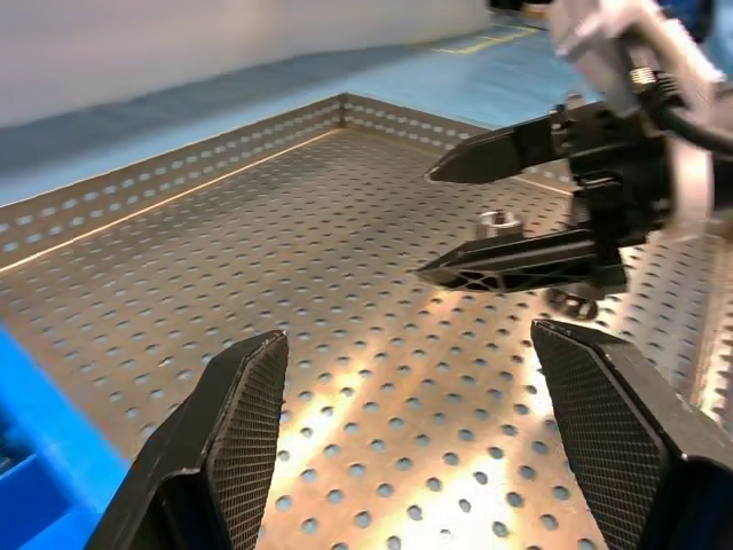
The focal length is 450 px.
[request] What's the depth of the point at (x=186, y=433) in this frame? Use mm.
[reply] Approx. 66 millimeters.
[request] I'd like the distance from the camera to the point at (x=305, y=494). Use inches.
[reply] Approx. 8.0 inches.
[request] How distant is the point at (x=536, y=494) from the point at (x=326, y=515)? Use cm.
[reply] Approx. 9.6 centimeters.
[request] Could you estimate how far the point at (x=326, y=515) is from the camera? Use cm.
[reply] Approx. 19.6 centimeters.
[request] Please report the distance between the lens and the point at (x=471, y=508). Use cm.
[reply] Approx. 20.2 centimeters.
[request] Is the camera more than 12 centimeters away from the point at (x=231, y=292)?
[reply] Yes.
